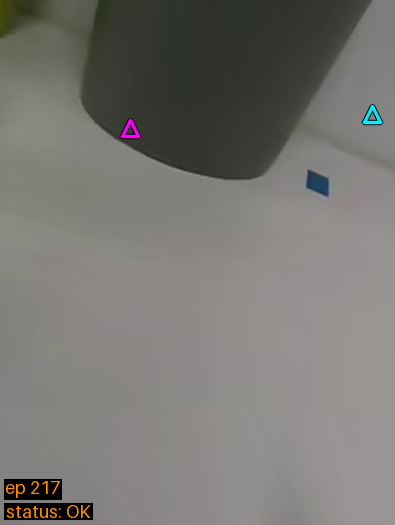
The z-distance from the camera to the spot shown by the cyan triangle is fifty-seven centimetres.
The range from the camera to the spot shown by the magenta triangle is forty-two centimetres.
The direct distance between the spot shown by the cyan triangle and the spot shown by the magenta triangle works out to twenty-six centimetres.
